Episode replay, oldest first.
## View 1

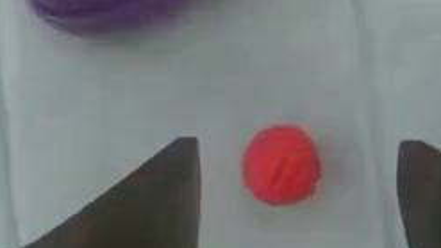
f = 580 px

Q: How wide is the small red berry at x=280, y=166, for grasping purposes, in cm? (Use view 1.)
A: ~2 centimeters
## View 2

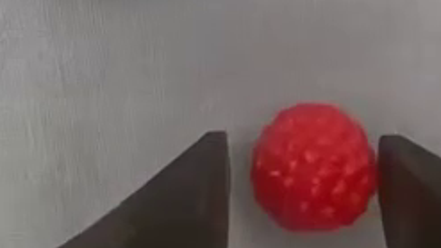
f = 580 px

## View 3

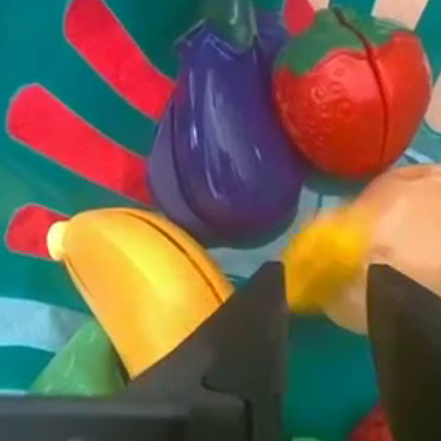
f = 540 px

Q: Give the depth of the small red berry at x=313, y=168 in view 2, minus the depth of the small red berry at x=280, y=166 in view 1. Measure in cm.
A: -6 centimeters
